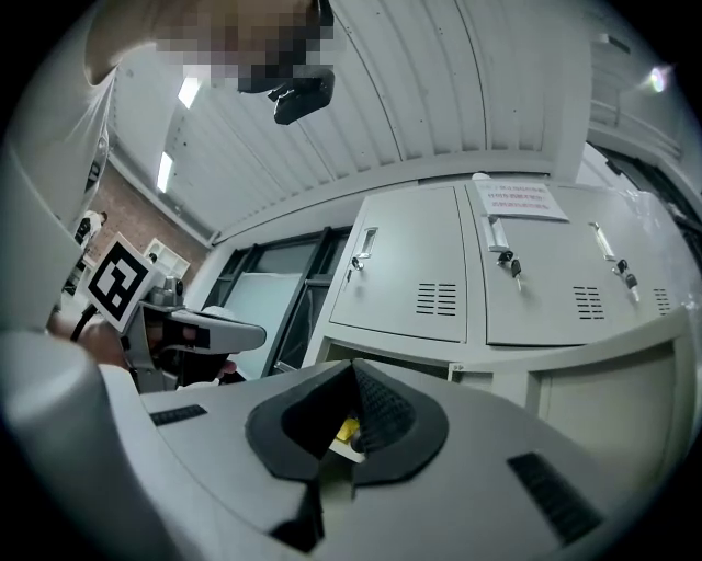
(1) Identify whichever of the point at (464, 250) and the point at (366, 237) lies farther from the camera.
Solution: The point at (366, 237).
(2) Compared with the point at (257, 254), is the point at (261, 276) closer to the camera?
Solution: Yes.
(3) Is the point at (394, 308) more distant from the camera than 12 cm?
Solution: Yes.
(4) Find the distance between the point at (490, 254) and the camera.
Solution: About 25 cm.
